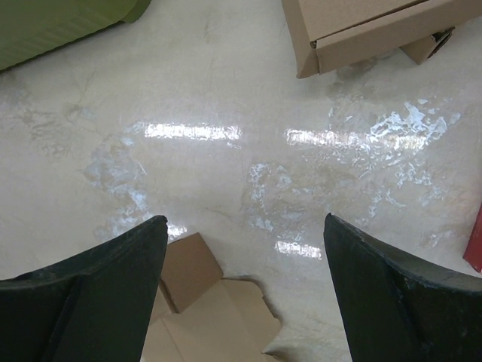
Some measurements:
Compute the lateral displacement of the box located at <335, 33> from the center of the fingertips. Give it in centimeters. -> 5.7 cm to the right
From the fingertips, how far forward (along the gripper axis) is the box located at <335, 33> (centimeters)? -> 11.0 cm
